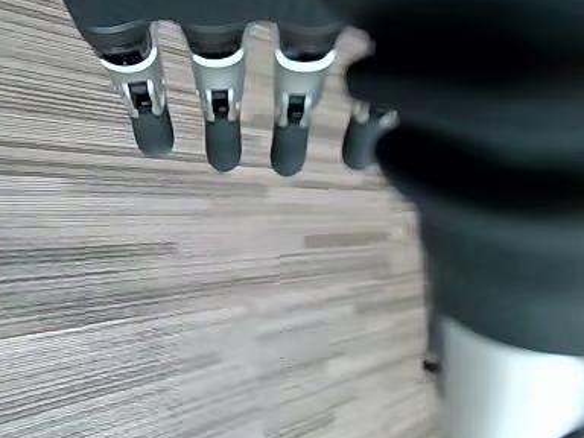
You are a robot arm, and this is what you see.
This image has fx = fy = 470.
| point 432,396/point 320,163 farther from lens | Point 432,396 |
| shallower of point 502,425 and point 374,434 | Point 502,425 |
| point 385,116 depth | 9.3 centimetres |
